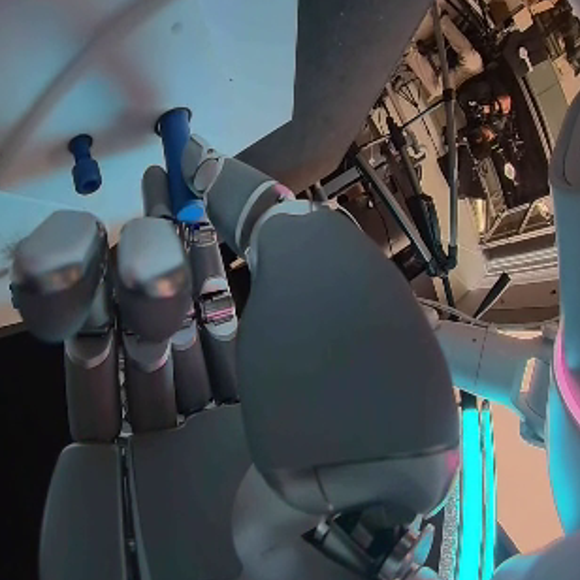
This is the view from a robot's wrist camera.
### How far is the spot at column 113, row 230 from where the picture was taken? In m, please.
0.189m

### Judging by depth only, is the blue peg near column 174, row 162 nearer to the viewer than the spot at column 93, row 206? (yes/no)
yes

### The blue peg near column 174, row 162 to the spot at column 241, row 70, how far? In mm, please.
61mm

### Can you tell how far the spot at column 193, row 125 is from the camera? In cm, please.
13.1cm

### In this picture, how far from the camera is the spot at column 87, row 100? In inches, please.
2.6in

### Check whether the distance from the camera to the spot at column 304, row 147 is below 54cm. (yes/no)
yes

